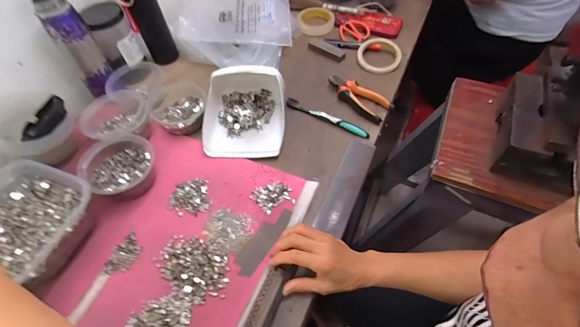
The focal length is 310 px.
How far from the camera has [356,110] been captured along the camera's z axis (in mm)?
629

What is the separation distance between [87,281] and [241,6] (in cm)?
69.8

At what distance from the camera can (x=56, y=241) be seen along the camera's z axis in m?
0.43

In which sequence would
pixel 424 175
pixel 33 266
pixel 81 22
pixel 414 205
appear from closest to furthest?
pixel 33 266 < pixel 81 22 < pixel 414 205 < pixel 424 175

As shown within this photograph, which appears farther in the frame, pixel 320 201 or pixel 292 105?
pixel 292 105

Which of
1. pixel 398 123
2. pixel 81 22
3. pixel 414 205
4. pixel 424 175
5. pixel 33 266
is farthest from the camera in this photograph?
pixel 398 123

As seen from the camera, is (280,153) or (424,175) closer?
(280,153)

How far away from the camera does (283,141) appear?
0.58m

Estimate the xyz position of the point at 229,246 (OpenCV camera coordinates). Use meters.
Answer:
(-0.093, 0.128, 0.474)

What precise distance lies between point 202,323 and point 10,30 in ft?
1.99

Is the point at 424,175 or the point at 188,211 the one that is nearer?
the point at 188,211

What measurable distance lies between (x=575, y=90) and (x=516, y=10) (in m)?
0.58

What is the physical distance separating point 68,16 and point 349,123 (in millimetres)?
541

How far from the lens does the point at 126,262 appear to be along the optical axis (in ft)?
1.52

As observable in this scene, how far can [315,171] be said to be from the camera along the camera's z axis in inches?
21.84

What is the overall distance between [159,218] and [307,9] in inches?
25.82

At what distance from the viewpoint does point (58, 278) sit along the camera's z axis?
0.47 m

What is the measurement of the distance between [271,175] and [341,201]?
131 millimetres

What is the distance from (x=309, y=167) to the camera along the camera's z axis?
55.9 centimetres

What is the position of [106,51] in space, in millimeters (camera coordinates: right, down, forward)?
(-384, -234, 642)

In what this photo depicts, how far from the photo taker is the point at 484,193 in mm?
569

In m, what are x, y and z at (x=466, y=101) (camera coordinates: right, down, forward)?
(0.395, -0.140, 0.688)

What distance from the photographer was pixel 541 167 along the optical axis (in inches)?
20.76
